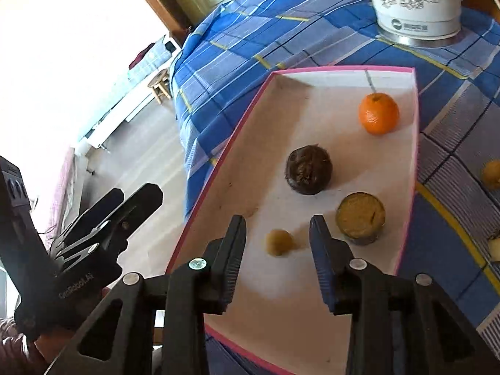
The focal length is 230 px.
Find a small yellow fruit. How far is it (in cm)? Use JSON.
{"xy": [278, 240], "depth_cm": 18.0}
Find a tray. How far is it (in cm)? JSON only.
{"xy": [277, 321], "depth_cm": 15.1}
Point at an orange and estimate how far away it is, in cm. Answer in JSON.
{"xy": [378, 110], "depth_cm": 18.7}
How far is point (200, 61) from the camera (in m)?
0.547
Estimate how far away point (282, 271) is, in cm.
17.5
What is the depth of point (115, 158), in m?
1.806
